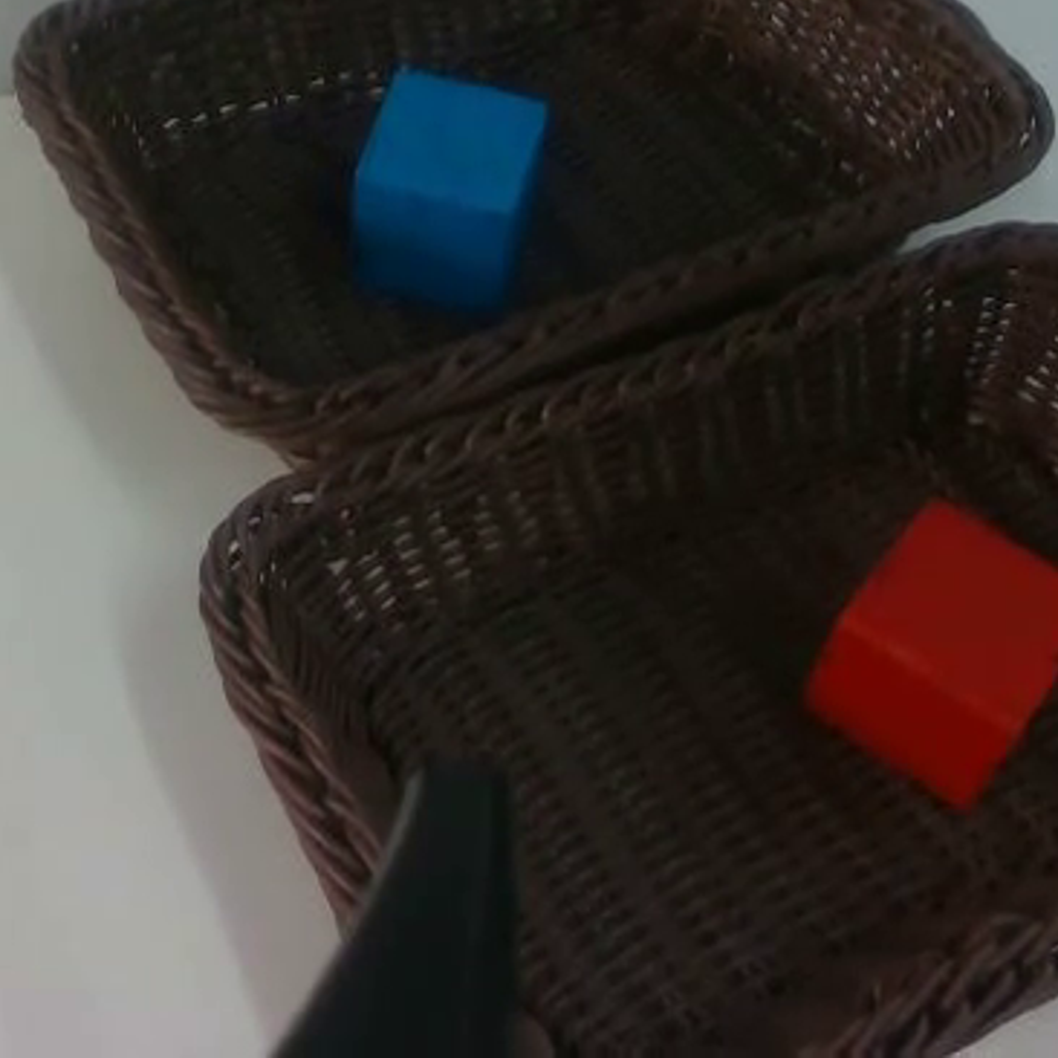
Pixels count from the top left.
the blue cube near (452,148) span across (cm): 5.2
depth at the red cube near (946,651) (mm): 442
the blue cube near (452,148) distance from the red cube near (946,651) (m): 0.206
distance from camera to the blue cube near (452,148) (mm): 535
